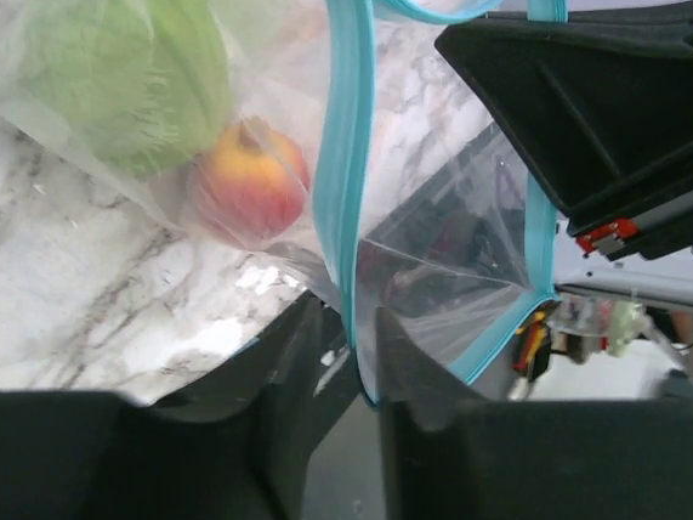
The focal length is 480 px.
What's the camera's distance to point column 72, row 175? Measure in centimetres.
27.0 cm.
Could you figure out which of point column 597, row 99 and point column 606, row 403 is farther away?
It would be point column 597, row 99.
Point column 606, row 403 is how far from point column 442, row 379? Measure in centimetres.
Around 5.5 cm.
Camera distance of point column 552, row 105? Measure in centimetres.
It's roughly 16.0 cm from the lens.
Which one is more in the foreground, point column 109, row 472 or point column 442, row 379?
Point column 109, row 472.
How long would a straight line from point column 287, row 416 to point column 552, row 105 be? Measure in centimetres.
Somewhere around 13.3 cm.
